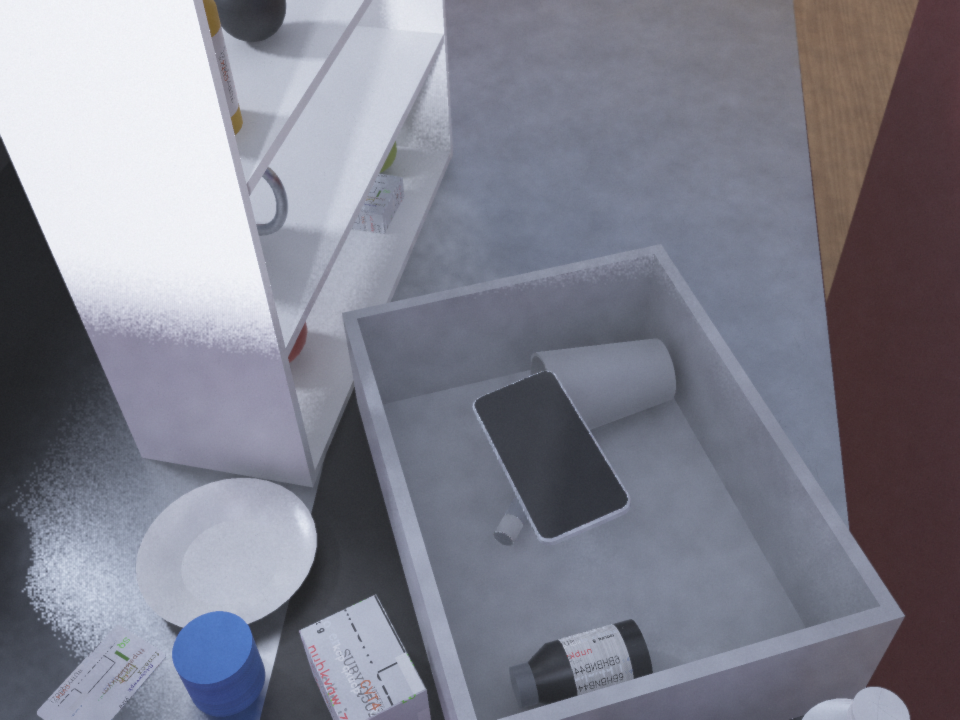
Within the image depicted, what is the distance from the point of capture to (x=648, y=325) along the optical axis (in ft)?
3.188

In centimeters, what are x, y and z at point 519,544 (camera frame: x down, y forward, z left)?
(15.5, 84.0, -3.3)

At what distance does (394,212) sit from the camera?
1140 millimetres

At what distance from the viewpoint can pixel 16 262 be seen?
1.119 meters

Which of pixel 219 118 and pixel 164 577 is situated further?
pixel 164 577

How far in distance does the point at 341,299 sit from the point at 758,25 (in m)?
0.794

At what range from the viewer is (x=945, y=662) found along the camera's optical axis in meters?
1.179

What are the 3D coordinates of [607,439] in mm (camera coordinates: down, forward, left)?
(73, 916, -117)

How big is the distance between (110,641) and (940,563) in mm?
964

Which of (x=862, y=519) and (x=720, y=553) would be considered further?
(x=862, y=519)

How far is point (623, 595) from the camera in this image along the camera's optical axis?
804 millimetres

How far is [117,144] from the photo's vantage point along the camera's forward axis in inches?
25.66

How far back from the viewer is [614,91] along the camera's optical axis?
133.0 cm

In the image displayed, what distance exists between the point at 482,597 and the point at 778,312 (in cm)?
44.9

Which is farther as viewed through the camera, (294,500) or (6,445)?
(6,445)

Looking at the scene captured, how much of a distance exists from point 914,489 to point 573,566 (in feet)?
2.434

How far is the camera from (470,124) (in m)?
1.285

